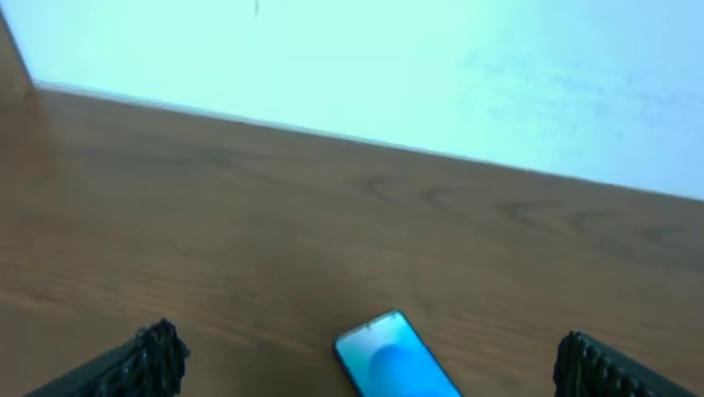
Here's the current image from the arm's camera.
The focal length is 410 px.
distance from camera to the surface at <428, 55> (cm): 53.6
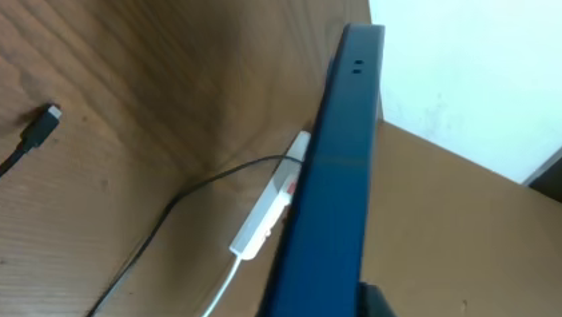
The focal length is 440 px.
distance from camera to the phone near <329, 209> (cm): 8.3
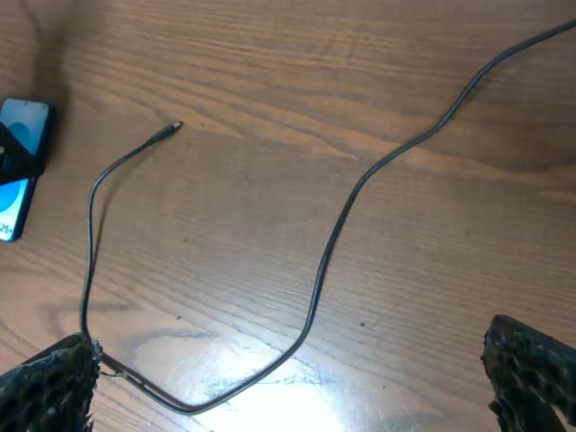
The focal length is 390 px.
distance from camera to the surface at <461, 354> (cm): 29.5
